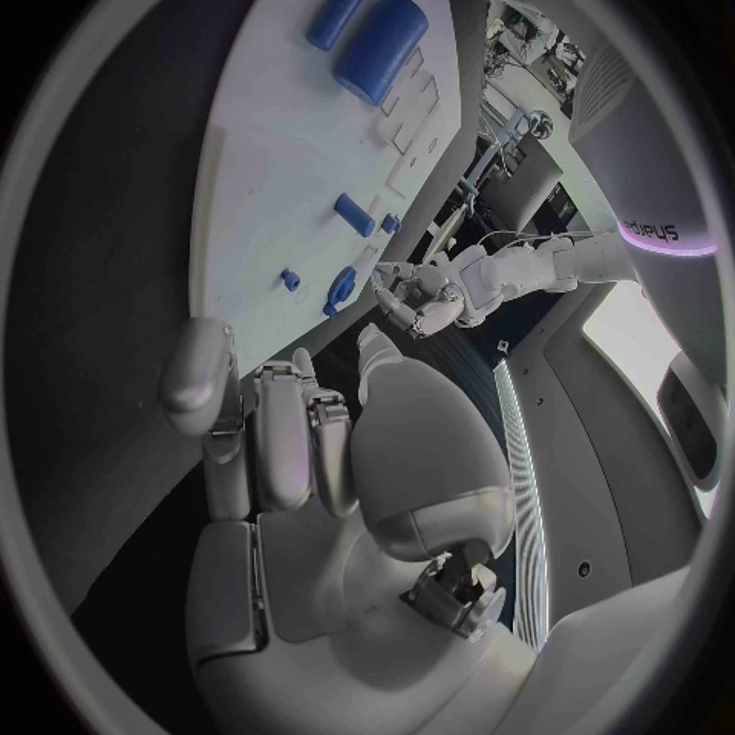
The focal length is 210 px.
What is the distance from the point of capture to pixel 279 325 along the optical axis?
9.12 inches

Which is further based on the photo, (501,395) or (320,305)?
(501,395)

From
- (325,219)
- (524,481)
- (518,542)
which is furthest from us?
(524,481)

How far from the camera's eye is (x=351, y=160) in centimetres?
14.9

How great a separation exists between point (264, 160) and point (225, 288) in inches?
2.81

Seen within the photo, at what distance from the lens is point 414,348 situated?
1.584 meters

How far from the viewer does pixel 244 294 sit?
0.140 metres

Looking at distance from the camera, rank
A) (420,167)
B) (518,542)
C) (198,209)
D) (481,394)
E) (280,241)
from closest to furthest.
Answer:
(198,209)
(280,241)
(420,167)
(518,542)
(481,394)

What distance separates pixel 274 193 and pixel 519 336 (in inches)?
134.08

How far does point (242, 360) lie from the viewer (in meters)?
0.204

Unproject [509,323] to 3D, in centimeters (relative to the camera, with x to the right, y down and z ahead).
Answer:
(215.6, -50.8, 256.0)

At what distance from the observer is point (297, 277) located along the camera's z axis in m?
0.167

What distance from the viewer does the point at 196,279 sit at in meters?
0.098

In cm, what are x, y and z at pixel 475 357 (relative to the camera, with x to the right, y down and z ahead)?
(150.2, -9.9, 250.3)

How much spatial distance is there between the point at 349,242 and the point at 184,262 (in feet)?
0.664

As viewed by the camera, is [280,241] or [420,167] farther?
[420,167]

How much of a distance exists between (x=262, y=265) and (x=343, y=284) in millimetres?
187

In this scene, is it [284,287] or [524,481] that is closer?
[284,287]

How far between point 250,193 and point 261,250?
0.129ft

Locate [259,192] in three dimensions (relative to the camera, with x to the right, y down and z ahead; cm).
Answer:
(-6.0, -8.1, 9.4)

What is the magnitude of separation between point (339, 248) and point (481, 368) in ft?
9.053

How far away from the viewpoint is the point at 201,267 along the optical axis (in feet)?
0.306

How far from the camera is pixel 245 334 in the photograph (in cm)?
17.8
